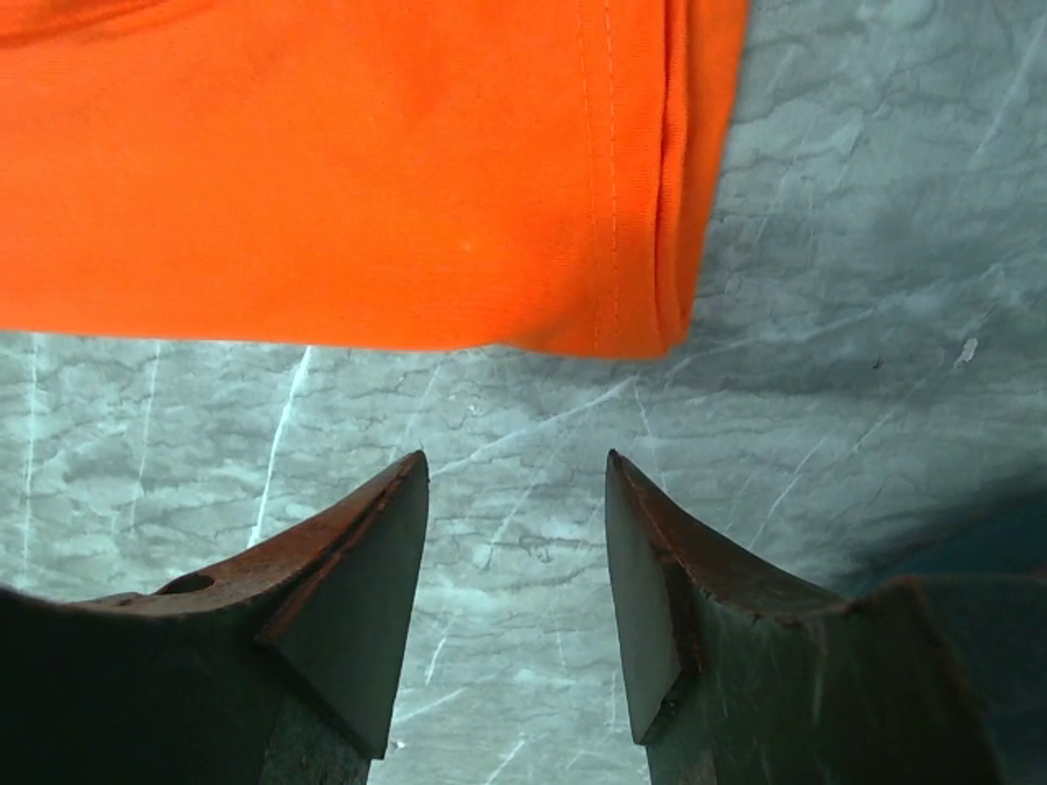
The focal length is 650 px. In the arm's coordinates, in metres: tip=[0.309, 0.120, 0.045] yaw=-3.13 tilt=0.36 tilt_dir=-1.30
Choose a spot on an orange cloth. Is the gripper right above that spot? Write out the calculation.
Orange cloth: pixel (339, 172)
Spot straight below the gripper: (530, 392)
Gap right in the picture ~ -0.042 m
Gap up in the picture ~ 0.059 m
Picture right, in the arm's axes = (cos(yaw), sin(yaw)) = (cos(-3.13), sin(-3.13)) = (-1.000, -0.012)
Picture up, in the arm's axes = (-sin(yaw), cos(yaw)) = (0.012, -1.000)
Move = gap right * picture right + gap up * picture up = -0.042 * (-1.000, -0.012) + 0.059 * (0.012, -1.000) = (0.043, -0.058) m
Goal = tip + move = (0.309, 0.120) + (0.043, -0.058) = (0.352, 0.062) m
Distance to move = sqrt(0.043**2 + (-0.058)**2) = 0.072 m
Lined up (within 0.02 m)? 0.072 >= 0.02, so no
